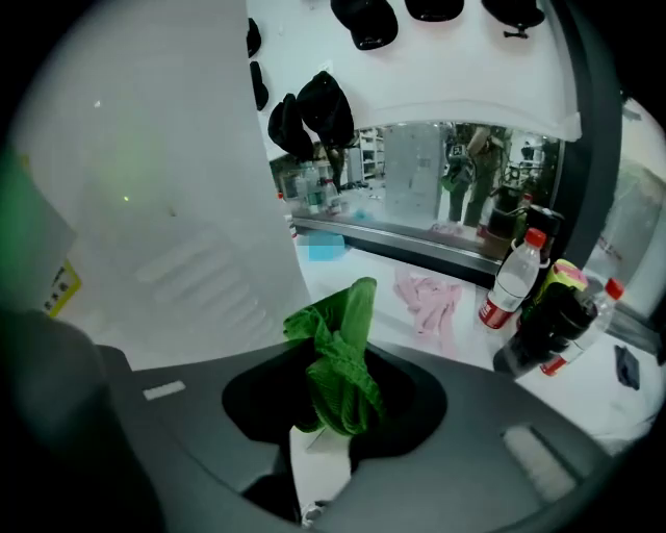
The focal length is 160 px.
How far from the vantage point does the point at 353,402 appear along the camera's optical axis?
7.0 centimetres

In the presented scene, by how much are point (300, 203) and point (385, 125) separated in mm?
715

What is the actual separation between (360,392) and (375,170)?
60.3cm

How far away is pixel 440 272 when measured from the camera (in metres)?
0.386

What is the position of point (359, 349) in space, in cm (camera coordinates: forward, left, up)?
(8.1, -1.4, -4.7)

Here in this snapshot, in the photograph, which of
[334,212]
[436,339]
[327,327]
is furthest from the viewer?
[334,212]

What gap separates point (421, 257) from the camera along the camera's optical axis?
413 millimetres

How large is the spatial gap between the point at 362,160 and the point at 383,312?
0.508m

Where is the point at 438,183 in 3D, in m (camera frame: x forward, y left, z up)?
(0.394, -0.312, 0.244)

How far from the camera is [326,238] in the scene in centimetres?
60.0

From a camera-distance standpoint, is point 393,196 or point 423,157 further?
point 393,196

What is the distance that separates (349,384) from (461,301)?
1.206ft

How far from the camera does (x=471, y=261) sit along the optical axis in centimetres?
34.7

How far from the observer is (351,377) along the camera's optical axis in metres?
0.073

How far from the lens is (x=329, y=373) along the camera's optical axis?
0.077m

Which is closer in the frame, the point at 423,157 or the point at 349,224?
the point at 423,157

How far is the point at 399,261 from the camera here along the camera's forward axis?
1.497ft

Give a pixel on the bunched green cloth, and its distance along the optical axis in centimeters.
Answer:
(339, 364), 7.7 centimeters
